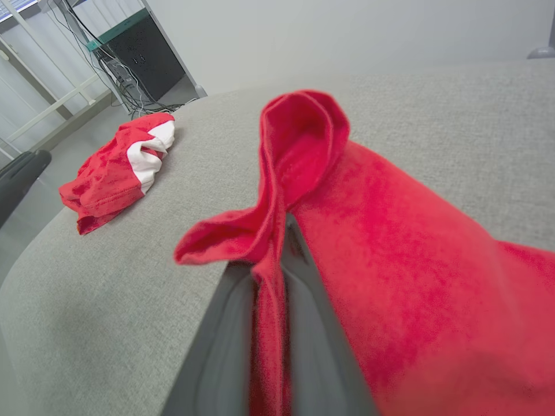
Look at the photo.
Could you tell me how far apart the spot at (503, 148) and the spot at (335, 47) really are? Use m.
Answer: About 0.549 m, straight-line.
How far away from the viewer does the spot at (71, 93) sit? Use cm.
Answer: Around 281.0 cm.
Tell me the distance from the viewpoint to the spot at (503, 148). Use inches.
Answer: Its depth is about 7.1 in.
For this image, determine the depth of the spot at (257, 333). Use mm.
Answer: Somewhere near 69 mm.
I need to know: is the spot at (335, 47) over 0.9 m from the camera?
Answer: No
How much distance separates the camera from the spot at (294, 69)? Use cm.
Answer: It's 73.3 cm away.
